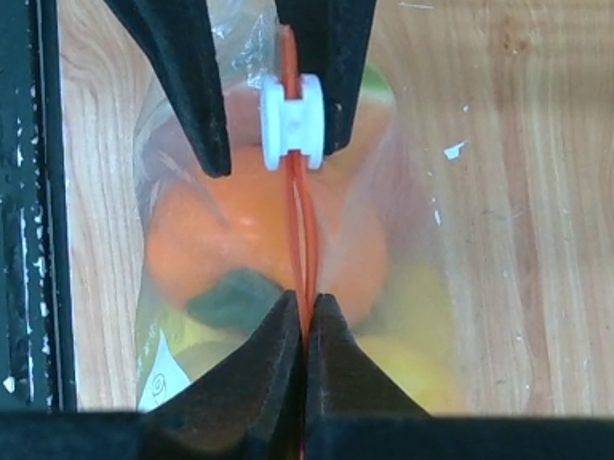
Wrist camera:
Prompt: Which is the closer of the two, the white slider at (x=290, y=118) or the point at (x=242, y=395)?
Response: the point at (x=242, y=395)

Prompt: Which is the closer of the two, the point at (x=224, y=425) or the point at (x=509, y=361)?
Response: the point at (x=224, y=425)

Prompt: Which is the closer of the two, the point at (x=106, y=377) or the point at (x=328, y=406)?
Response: the point at (x=328, y=406)

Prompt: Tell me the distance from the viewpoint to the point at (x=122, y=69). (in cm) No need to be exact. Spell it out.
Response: thirty-six centimetres

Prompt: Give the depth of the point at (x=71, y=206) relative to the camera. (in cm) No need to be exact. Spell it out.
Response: thirty-five centimetres

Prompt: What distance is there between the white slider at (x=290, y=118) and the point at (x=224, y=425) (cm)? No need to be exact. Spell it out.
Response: five centimetres

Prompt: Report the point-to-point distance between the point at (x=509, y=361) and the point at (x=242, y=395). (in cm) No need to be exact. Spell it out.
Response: thirty-two centimetres

